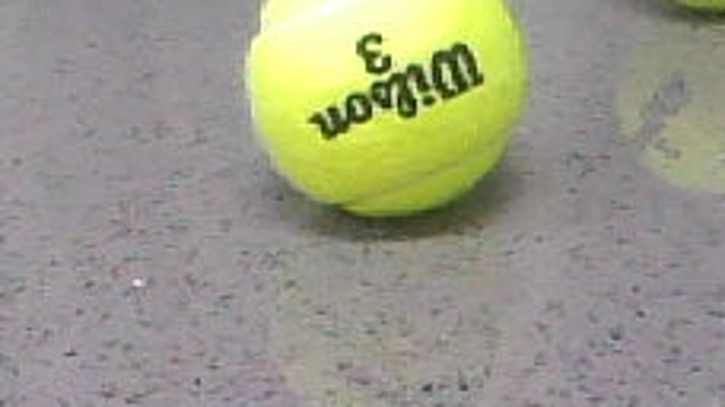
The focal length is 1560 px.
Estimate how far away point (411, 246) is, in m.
0.36
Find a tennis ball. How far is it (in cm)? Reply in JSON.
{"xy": [383, 58], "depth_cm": 33.8}
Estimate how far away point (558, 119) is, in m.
0.43
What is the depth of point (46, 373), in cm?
31.7
